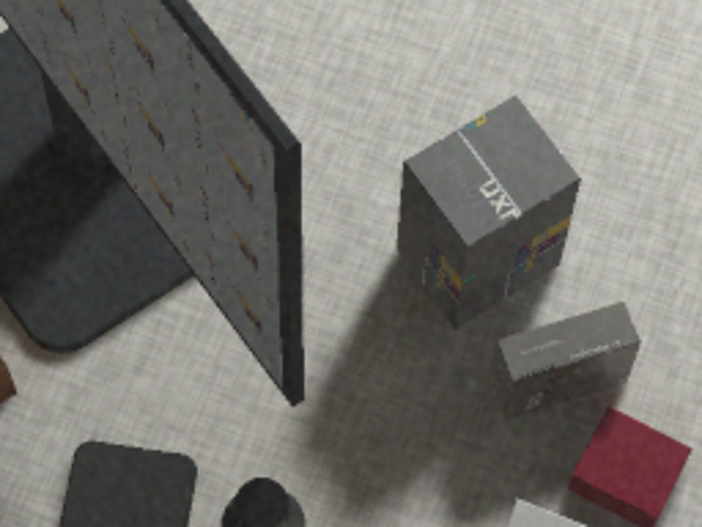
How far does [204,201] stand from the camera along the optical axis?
114.7 centimetres

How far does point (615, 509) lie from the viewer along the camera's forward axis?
53.98 inches

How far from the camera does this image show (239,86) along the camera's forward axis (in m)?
0.968

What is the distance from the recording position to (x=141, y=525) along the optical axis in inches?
53.68

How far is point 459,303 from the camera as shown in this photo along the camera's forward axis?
138.5 cm

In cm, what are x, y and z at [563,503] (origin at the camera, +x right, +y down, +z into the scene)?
(13.0, 14.6, 138.2)

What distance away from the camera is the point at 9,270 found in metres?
1.426

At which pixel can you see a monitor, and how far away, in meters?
(58,4), 1.182 meters

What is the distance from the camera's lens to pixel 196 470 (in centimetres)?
137.9

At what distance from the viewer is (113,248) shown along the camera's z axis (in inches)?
56.44

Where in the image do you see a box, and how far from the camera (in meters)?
[486, 209], 1.316 meters
